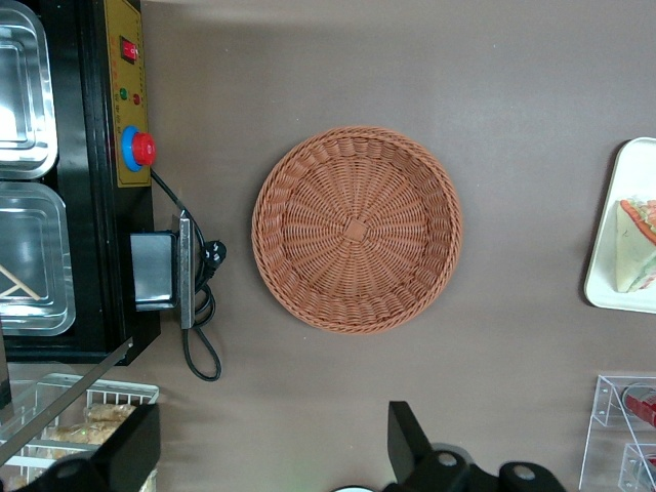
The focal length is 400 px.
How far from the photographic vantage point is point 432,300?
1.863ft

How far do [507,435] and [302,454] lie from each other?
35.1 centimetres

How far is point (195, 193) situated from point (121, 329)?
0.703ft

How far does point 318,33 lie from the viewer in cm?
55.3

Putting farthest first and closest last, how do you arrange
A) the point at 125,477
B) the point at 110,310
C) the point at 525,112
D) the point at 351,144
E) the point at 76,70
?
the point at 525,112 → the point at 351,144 → the point at 110,310 → the point at 76,70 → the point at 125,477

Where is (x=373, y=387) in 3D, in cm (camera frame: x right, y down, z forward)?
(7.1, 22.5, 65.3)

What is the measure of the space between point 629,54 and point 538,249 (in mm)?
302

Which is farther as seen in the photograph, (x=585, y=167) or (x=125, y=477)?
(x=585, y=167)

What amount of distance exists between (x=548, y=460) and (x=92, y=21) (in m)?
0.922

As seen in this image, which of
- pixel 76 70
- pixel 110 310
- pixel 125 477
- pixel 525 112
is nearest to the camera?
pixel 125 477

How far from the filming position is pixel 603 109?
58.2cm

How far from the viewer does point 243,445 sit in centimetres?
66.6

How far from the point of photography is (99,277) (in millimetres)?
476

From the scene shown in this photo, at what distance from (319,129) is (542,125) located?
0.330m

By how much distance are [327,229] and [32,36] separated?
0.415 m

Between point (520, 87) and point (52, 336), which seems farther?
point (520, 87)

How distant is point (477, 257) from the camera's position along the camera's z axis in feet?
2.028

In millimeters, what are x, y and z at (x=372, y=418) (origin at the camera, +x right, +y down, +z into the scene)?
(70, 281, 663)

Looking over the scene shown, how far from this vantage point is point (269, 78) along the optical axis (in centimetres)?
56.2

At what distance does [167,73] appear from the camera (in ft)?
1.826

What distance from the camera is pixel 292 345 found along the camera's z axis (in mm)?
636

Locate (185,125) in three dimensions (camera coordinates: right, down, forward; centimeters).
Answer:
(-20.9, -18.0, 57.0)

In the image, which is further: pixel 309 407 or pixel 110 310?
pixel 309 407
